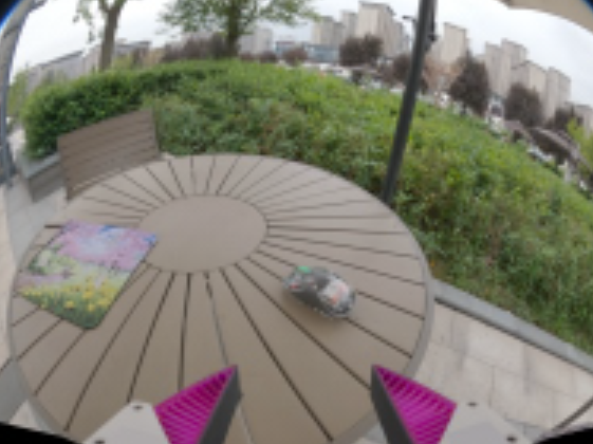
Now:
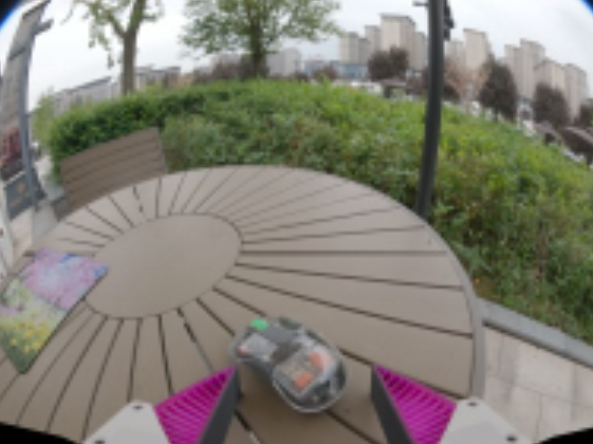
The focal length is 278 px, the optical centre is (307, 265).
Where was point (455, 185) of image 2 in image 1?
[415, 177]
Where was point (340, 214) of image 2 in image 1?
[331, 202]
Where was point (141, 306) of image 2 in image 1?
[202, 263]
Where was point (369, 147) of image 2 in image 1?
[339, 137]
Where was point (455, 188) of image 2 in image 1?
[415, 179]
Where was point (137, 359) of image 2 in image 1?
[214, 299]
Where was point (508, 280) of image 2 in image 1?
[461, 264]
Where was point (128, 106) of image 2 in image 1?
[106, 81]
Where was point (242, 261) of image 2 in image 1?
[270, 233]
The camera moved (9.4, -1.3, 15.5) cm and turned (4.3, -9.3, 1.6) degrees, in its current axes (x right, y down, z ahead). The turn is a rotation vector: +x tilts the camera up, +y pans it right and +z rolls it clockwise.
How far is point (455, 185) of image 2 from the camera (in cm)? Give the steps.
In image 1: (415, 177)
Lens distortion: too large to triangulate
Depth by eye ~ 142.4 cm
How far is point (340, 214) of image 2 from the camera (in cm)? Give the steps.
In image 1: (331, 202)
Lens distortion: small
Corrected for the turn = (331, 202) rotated by (-4.3, 9.3, -1.6) degrees = (375, 221)
Disparity in x = 375 - 340 = 35 px
Pixels from centre = 375 - 307 = 68 px
Depth = (focal length * move right - pixels from centre * move ahead) / disparity = (278 * 9.4 - 68 * 15.5) / 35 = (2613.2 - 1054) / 35 = 1559.2 / 35 = 44.5 cm
